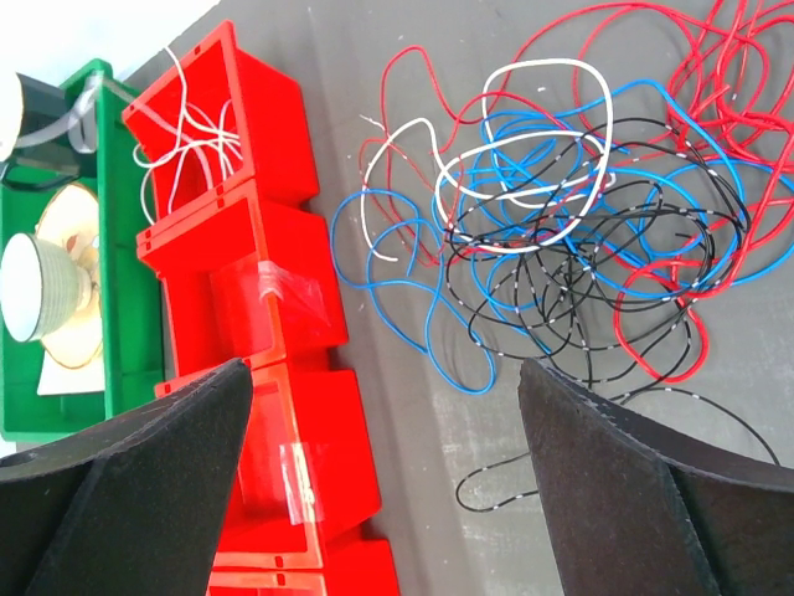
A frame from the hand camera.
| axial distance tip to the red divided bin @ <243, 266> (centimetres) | 22 |
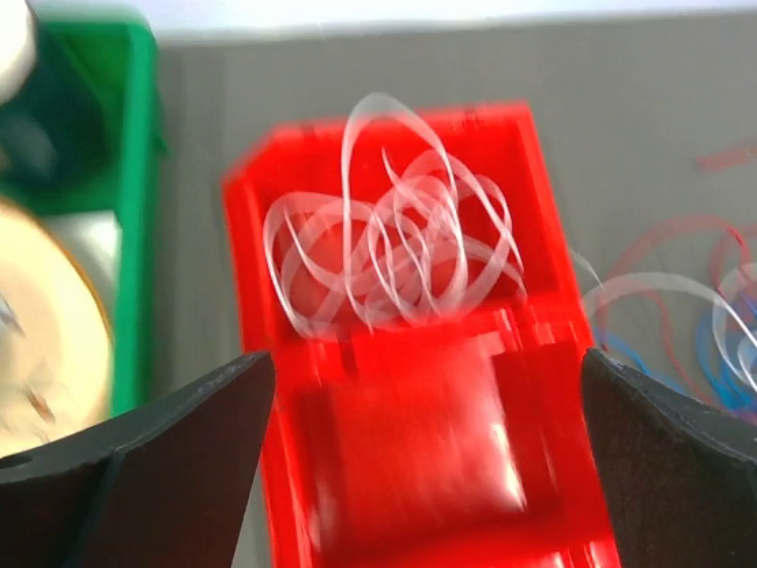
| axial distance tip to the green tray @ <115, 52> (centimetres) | 23 |
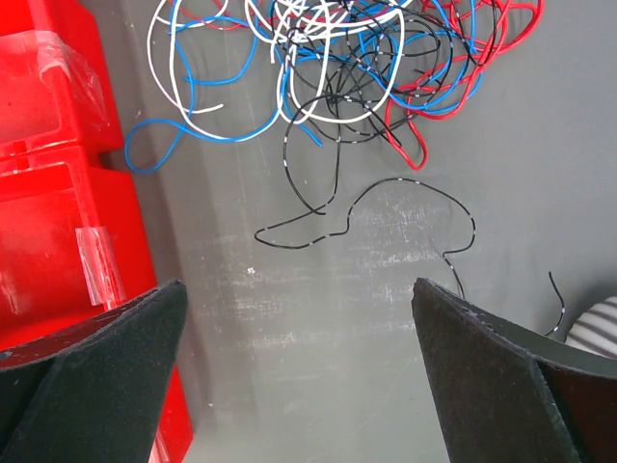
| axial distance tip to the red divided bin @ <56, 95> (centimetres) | 12 |
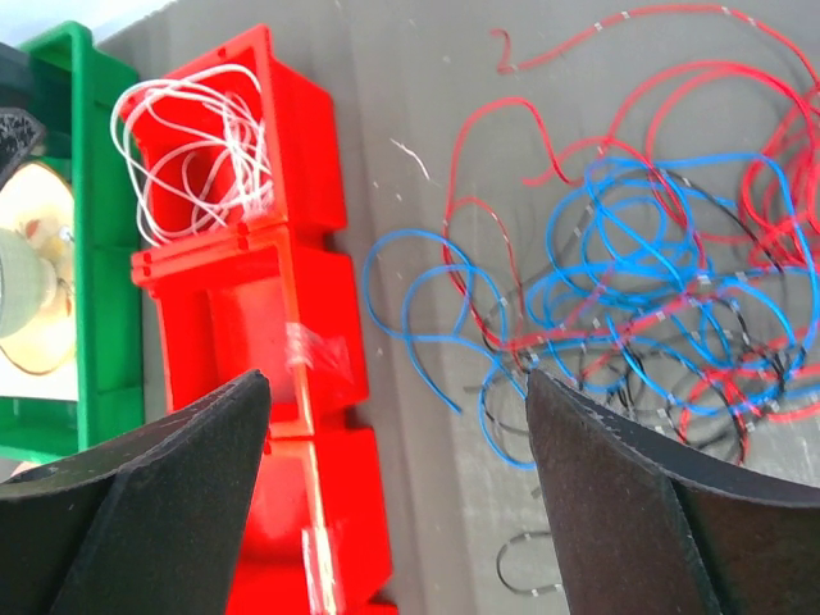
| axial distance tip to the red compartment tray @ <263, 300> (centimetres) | 18 |
